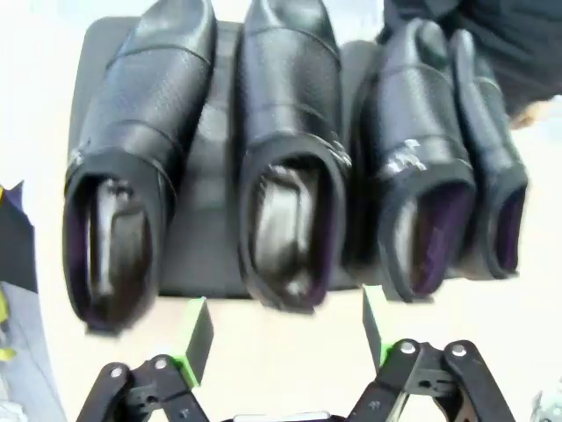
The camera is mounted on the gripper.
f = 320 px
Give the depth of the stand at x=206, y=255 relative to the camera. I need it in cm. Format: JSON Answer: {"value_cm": 27.2}
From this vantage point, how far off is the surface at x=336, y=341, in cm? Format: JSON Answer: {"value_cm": 37.4}
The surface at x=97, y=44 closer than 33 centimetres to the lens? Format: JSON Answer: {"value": true}
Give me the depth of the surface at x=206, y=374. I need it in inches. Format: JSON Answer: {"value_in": 13.2}
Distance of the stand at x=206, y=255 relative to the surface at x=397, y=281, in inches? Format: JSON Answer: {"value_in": 6.3}
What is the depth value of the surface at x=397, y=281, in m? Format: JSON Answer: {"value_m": 0.227}
